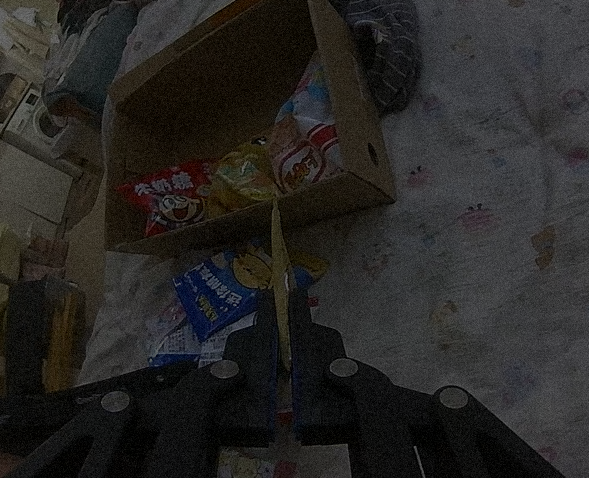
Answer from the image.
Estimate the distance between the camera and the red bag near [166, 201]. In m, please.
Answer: about 0.322 m
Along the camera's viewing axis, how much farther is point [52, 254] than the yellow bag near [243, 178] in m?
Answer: about 1.702 m
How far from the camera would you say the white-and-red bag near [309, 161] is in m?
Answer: about 0.269 m
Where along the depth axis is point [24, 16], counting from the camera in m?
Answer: about 1.937 m
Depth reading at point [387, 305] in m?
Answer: about 0.236 m
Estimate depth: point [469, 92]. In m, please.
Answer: about 0.252 m
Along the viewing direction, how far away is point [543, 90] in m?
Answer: about 0.205 m
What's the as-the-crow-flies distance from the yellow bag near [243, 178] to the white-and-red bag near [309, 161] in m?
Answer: about 0.071 m
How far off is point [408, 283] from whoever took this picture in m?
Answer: about 0.232 m
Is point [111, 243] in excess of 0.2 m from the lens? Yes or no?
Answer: yes
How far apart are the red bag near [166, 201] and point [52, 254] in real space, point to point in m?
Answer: about 2.282 m
